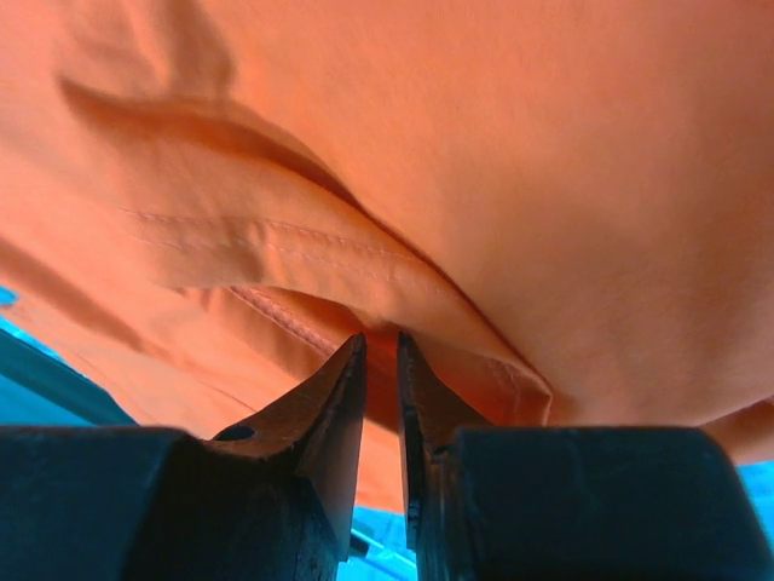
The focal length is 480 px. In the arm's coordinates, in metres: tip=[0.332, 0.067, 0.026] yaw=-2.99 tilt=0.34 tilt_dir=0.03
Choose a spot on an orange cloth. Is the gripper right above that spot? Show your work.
Orange cloth: at (527, 184)
Spot straight below the gripper: (384, 335)
Offset right in the image: about 0.033 m
Offset up in the image: about 0.062 m
Image right, in the arm's axes = (cos(yaw), sin(yaw)) = (cos(-2.99), sin(-2.99)) = (-0.989, -0.151)
Image up, in the arm's axes = (-sin(yaw), cos(yaw)) = (0.151, -0.989)
Move = offset right * image right + offset up * image up = 0.033 * (-0.989, -0.151) + 0.062 * (0.151, -0.989) = (-0.023, -0.066) m
Target = tip + move = (0.332, 0.067) + (-0.023, -0.066) = (0.309, 0.001) m
Distance to move = sqrt((-0.023)^2 + (-0.066)^2) = 0.070 m
Lined up (within 0.02 m)? 0.070 >= 0.02, so no
